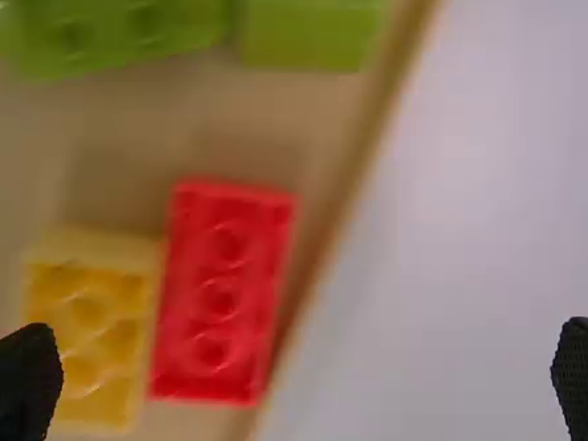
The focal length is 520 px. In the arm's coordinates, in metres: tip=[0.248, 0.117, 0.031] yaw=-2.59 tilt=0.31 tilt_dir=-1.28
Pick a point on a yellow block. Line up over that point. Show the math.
Yellow block: at (90, 337)
Going straight down, the gripper lands at: (293, 251)
Error right in the image ≈ -0.054 m
Error up in the image ≈ -0.017 m
Image right, in the arm's axes = (cos(yaw), sin(yaw)) = (cos(-2.59), sin(-2.59)) = (-0.852, -0.524)
Image up, in the arm's axes = (-sin(yaw), cos(yaw)) = (0.524, -0.852)
Move = error right × image right + error up × image up = -0.054 × (-0.852, -0.524) + (-0.017) × (0.524, -0.852) = (0.037, 0.043) m
Goal = tip + move = (0.248, 0.117) + (0.037, 0.043) = (0.285, 0.160) m
Length of the move = √(0.037² + 0.043²) = 0.057 m
Lined up already (within 0.02 m)? 0.057 ≥ 0.02, so no
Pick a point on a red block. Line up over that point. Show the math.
Red block: at (224, 289)
Going straight down, the gripper lands at: (293, 251)
Error right in the image ≈ -0.021 m
Error up in the image ≈ -0.011 m
Image right, in the arm's axes = (cos(yaw), sin(yaw)) = (cos(-2.59), sin(-2.59)) = (-0.852, -0.524)
Image up, in the arm's axes = (-sin(yaw), cos(yaw)) = (0.524, -0.852)
Move = error right × image right + error up × image up = -0.021 × (-0.852, -0.524) + (-0.011) × (0.524, -0.852) = (0.012, 0.020) m
Goal = tip + move = (0.248, 0.117) + (0.012, 0.020) = (0.260, 0.137) m
Length of the move = √(0.012² + 0.020²) = 0.023 m
Lined up already (within 0.02 m)? 0.023 ≥ 0.02, so no
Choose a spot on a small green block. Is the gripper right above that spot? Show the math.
Small green block: at (315, 0)
Going straight down, the gripper lands at: (293, 251)
Error right in the image ≈ 0.005 m
Error up in the image ≈ 0.066 m
Image right, in the arm's axes = (cos(yaw), sin(yaw)) = (cos(-2.59), sin(-2.59)) = (-0.852, -0.524)
Image up, in the arm's axes = (-sin(yaw), cos(yaw)) = (0.524, -0.852)
Move = error right × image right + error up × image up = 0.005 × (-0.852, -0.524) + 0.066 × (0.524, -0.852) = (0.030, -0.059) m
Goal = tip + move = (0.248, 0.117) + (0.030, -0.059) = (0.278, 0.058) m
Length of the move = √(0.030² + (-0.059)²) = 0.066 m
Lined up (within 0.02 m)? 0.066 ≥ 0.02, so no
